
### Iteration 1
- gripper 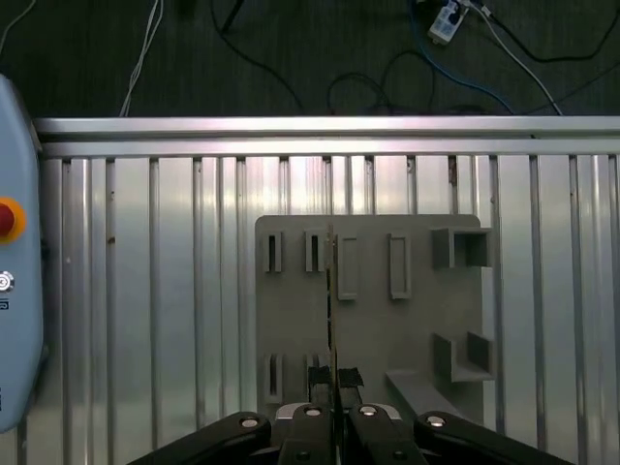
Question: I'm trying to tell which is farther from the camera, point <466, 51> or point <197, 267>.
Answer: point <466, 51>

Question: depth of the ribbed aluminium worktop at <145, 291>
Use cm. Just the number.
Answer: 34.9

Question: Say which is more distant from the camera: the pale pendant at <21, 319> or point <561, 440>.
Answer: point <561, 440>


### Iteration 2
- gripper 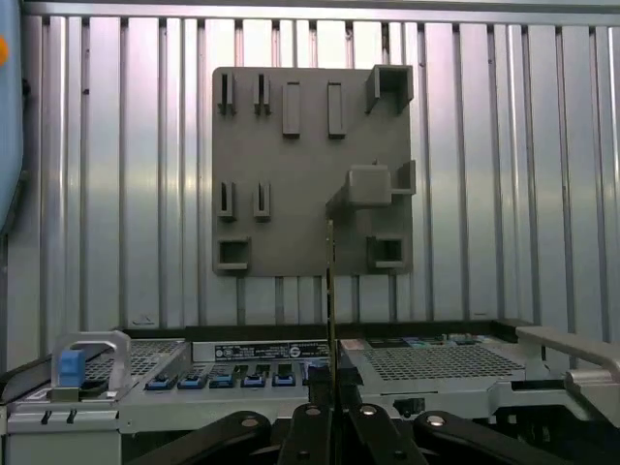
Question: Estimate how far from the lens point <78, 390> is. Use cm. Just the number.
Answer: 23.0

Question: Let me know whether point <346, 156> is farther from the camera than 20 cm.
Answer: yes

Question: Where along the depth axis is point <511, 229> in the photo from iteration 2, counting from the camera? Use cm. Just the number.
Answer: 41.6

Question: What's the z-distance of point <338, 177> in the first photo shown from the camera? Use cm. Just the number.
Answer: 35.9

